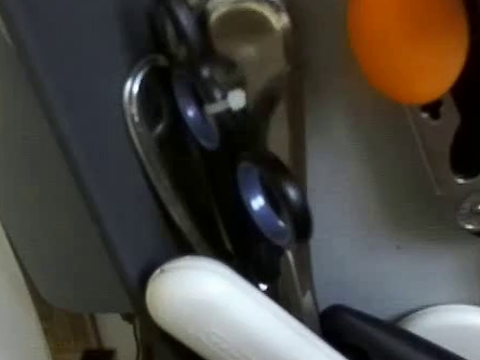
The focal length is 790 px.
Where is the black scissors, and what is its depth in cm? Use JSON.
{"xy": [256, 187], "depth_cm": 20.4}
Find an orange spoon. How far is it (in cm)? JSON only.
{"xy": [405, 17], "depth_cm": 16.8}
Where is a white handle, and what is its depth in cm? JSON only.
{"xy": [208, 309], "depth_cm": 21.9}
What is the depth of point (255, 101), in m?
0.204
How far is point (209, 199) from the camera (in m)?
0.224
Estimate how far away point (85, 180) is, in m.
0.210
